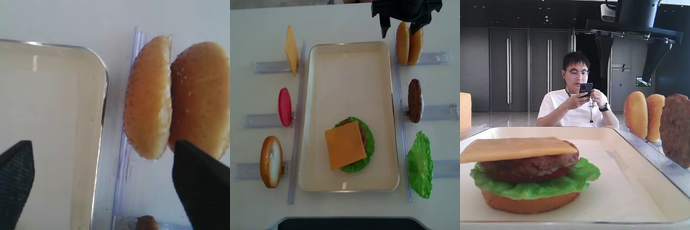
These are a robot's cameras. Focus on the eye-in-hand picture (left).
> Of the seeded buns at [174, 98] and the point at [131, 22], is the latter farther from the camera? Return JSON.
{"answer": true}
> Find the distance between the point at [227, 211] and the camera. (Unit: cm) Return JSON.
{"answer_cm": 7.7}
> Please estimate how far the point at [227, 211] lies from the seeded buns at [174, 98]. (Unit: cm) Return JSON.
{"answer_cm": 9.8}
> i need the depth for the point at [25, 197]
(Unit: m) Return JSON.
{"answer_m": 0.112}
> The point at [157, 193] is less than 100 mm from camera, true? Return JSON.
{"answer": false}
